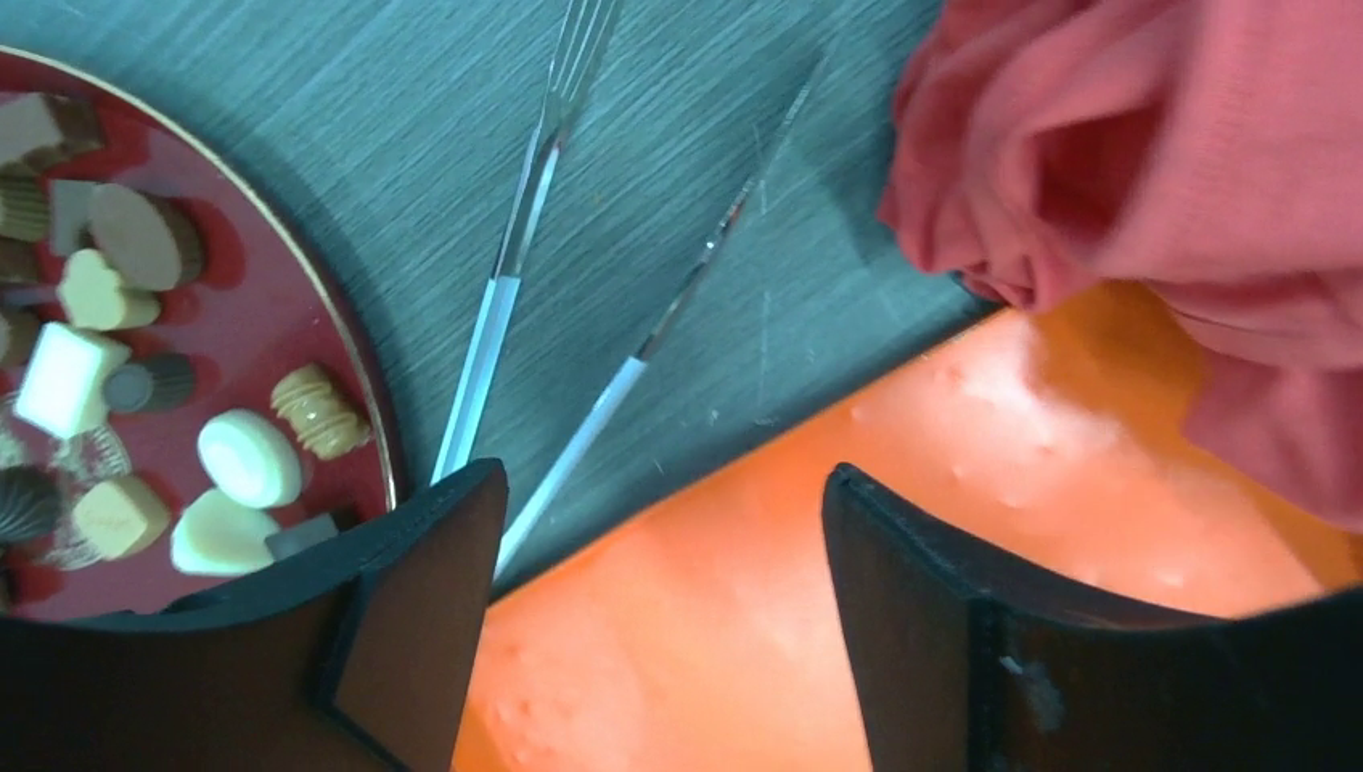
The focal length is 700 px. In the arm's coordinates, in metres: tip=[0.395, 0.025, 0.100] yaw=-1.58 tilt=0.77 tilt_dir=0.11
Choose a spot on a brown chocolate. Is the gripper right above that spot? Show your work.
Brown chocolate: pixel (143, 234)
Spot straight below the gripper: (694, 419)
Offset right in the picture ≈ -0.178 m
Offset up in the picture ≈ 0.061 m
Picture right, in the arm's axes = (cos(yaw), sin(yaw)) = (cos(-1.58), sin(-1.58)) = (-0.009, -1.000)
Picture up, in the arm's axes = (-sin(yaw), cos(yaw)) = (1.000, -0.009)
Move = offset right × picture right + offset up × picture up = -0.178 × (-0.009, -1.000) + 0.061 × (1.000, -0.009) = (0.063, 0.177) m
Goal = tip + move = (0.395, 0.025) + (0.063, 0.177) = (0.458, 0.202) m
Length of the move = √(0.063² + 0.177²) = 0.188 m
Lined up (within 0.02 m)? 0.188 ≥ 0.02, so no
